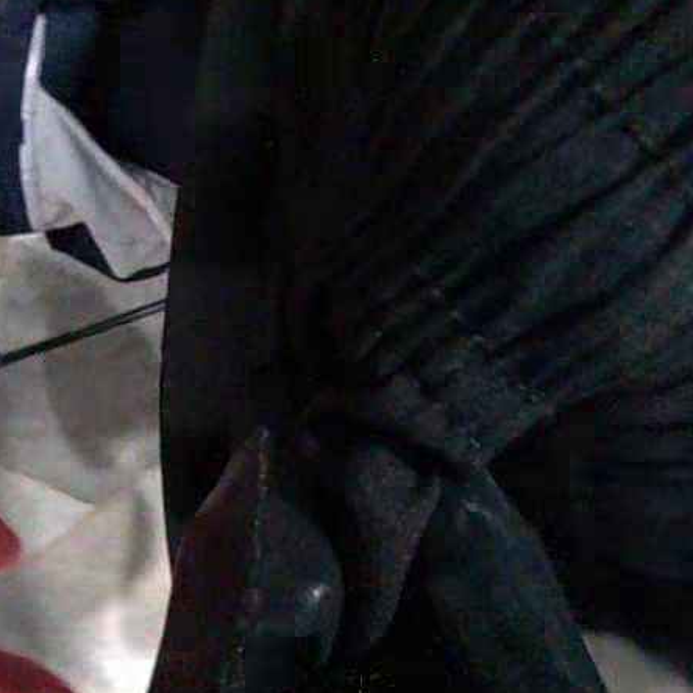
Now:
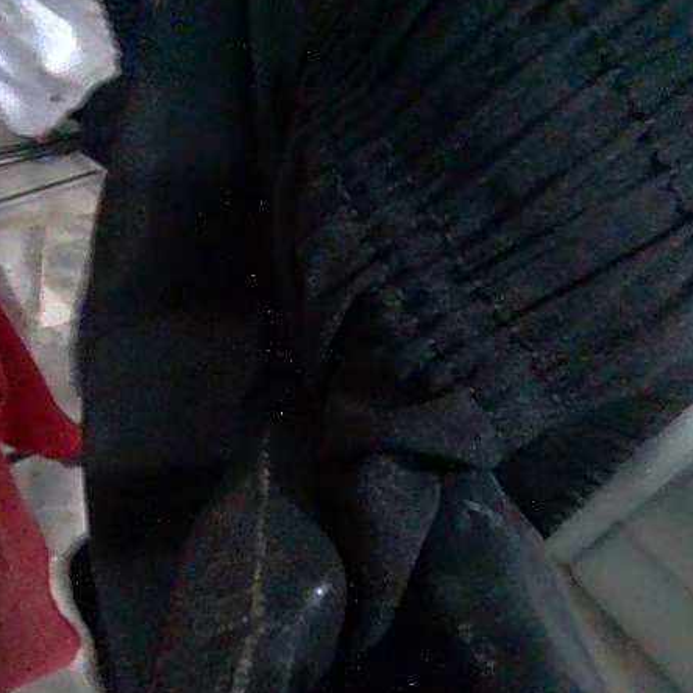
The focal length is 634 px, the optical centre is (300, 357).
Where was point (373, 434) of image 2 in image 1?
moved
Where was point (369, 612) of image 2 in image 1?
on the gripper
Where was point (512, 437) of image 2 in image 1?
on the gripper
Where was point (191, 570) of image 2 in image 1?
on the gripper
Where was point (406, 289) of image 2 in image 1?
moved
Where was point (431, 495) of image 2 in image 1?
on the gripper
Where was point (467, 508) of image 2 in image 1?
on the gripper
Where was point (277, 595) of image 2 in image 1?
on the gripper
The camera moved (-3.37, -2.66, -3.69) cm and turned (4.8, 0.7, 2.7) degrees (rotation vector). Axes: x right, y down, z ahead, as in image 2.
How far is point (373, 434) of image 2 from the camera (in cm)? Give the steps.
Same point in image 1: it moved, so can't triangulate
Depth ~ 6.1 cm
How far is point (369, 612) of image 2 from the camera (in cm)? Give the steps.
Same point in image 1: it moves with the camera, so can't triangulate
Depth ~ 6.0 cm
